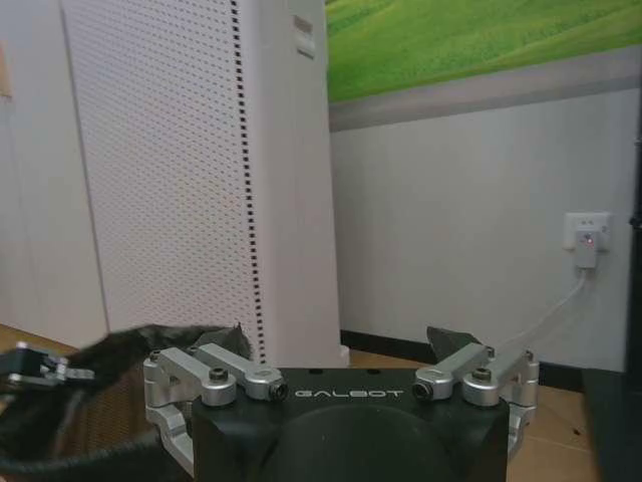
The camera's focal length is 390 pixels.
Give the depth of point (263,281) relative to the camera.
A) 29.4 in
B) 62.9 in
A) 29.4 in
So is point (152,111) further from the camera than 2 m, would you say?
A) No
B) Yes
A) No
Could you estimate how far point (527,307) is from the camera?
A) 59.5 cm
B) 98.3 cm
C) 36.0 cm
B) 98.3 cm
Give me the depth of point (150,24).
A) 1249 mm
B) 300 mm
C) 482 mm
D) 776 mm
D) 776 mm
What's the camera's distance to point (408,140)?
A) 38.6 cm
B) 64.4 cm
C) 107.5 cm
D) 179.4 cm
C) 107.5 cm
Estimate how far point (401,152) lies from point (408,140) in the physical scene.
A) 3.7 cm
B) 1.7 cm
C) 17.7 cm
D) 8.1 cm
A) 3.7 cm
